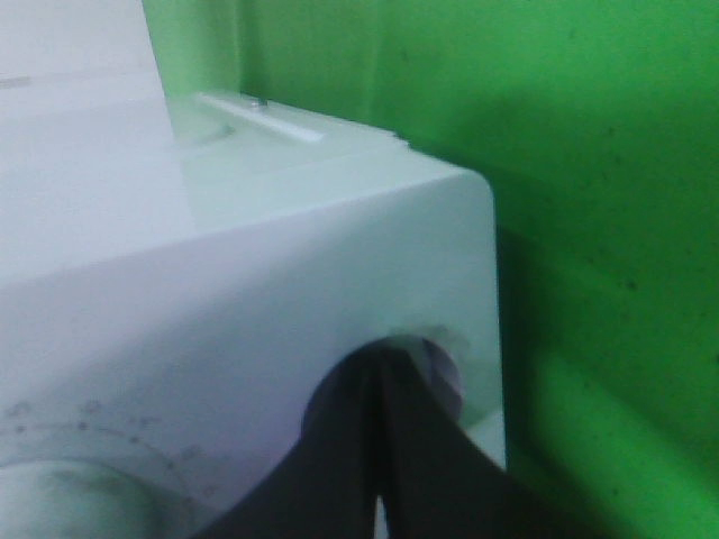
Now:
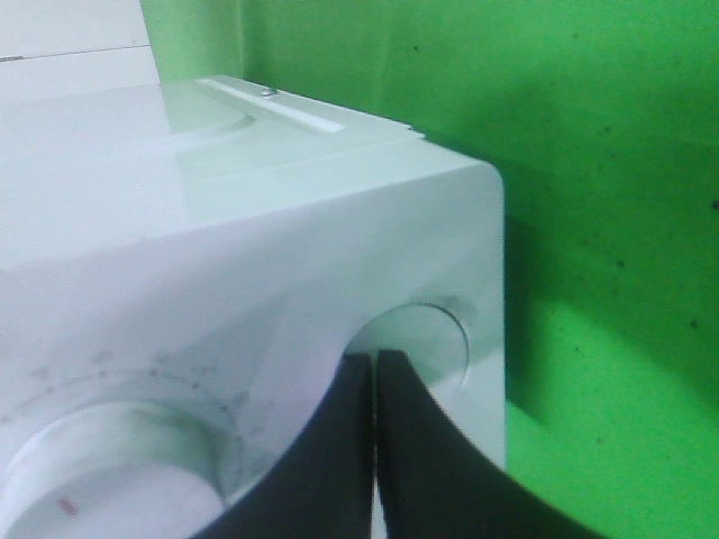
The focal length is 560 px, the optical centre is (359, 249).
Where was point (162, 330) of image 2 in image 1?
[89, 376]
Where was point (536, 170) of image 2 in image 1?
[533, 180]
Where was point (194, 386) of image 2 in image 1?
[133, 440]
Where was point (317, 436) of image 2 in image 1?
on the gripper
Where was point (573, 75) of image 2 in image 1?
[570, 72]
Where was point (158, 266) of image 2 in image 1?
[80, 302]
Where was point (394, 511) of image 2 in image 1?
on the gripper
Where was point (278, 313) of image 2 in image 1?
[230, 352]
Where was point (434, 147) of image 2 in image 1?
[416, 155]
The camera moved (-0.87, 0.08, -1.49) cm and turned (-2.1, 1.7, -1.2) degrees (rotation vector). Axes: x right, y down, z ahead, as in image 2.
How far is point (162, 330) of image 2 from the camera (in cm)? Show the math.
Match in image 1: (89, 376)
Lens distortion: small
Without the rotation = (89, 376) rotated by (2.1, -1.7, 1.2) degrees = (68, 350)
Parallax in x = 68 - 162 = -94 px
Pixels from centre = 68 - 359 = -291 px
Depth = (focal length * move right - pixels from centre * move ahead) / parallax = (560 * (-0.87) - (-291) * (-1.49)) / (-94) = (-487.2 - 433.59) / (-94) = -920.79 / (-94) = 9.8 cm
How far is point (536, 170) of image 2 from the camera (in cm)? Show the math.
Match in image 1: (533, 180)
Lens distortion: small
Without the rotation = (533, 180) rotated by (2.1, -1.7, 1.2) degrees = (517, 163)
Parallax in x = 517 - 536 = -19 px
Pixels from centre = 517 - 359 = 158 px
Depth = (focal length * move right - pixels from centre * move ahead) / parallax = (560 * (-0.87) - 158 * (-1.49)) / (-19) = (-487.2 - (-235.42)) / (-19) = -251.78 / (-19) = 13.3 cm
